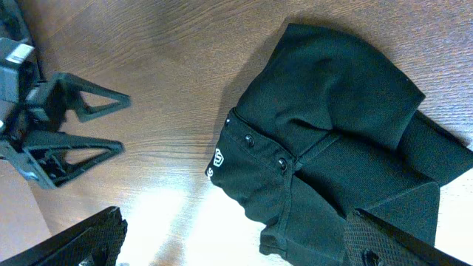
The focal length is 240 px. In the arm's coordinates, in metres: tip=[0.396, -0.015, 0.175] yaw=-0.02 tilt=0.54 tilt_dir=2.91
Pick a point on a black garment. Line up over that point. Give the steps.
Black garment: pixel (330, 148)
Going straight down, the gripper lands at: (316, 130)
Gap right in the picture ≈ 0.014 m
Gap up in the picture ≈ -0.014 m
Picture right, in the arm's axes = (cos(yaw), sin(yaw)) = (cos(-0.02), sin(-0.02)) = (1.000, -0.020)
Picture up, in the arm's axes = (-sin(yaw), cos(yaw)) = (0.020, 1.000)
Move = gap right × picture right + gap up × picture up = 0.014 × (1.000, -0.020) + (-0.014) × (0.020, 1.000) = (0.014, -0.014) m
Target = tip + move = (0.396, -0.015) + (0.014, -0.014) = (0.410, -0.029) m
Length of the move = √(0.014² + (-0.014)²) = 0.01980 m
Lined up before the move (within 0.02 m)? 0.01980 < 0.02, so yes
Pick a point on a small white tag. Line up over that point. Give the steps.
Small white tag: pixel (24, 49)
Going straight down, the gripper lands at: (316, 130)
Gap right in the picture ≈ -0.229 m
Gap up in the picture ≈ 0.065 m
Picture right, in the arm's axes = (cos(yaw), sin(yaw)) = (cos(-0.02), sin(-0.02)) = (1.000, -0.020)
Picture up, in the arm's axes = (-sin(yaw), cos(yaw)) = (0.020, 1.000)
Move = gap right × picture right + gap up × picture up = -0.229 × (1.000, -0.020) + 0.065 × (0.020, 1.000) = (-0.228, 0.070) m
Target = tip + move = (0.396, -0.015) + (-0.228, 0.070) = (0.168, 0.055) m
Length of the move = √((-0.228)² + 0.070²) = 0.239 m
Lined up before the move (within 0.02 m)? 0.239 ≥ 0.02, so no
